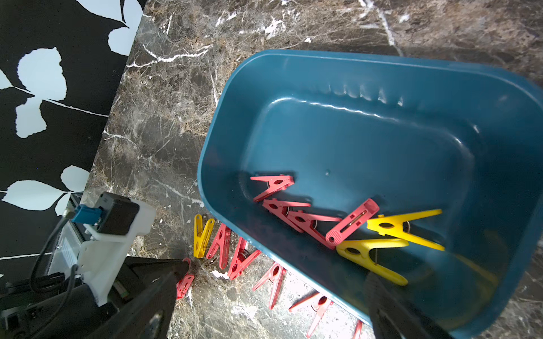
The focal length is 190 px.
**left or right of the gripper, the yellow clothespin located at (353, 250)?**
right

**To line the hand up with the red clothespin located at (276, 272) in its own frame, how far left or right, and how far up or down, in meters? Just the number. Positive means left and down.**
-0.007, 0.103

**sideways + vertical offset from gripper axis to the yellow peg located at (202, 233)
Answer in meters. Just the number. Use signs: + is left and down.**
0.095, 0.103

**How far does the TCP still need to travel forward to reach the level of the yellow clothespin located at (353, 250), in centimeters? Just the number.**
7.1

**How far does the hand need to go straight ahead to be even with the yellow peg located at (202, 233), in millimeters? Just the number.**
143

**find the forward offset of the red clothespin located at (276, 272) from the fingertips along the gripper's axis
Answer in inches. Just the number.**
3.4

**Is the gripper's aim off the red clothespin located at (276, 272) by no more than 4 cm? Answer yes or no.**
No.

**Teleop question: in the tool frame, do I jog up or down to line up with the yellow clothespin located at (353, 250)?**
down

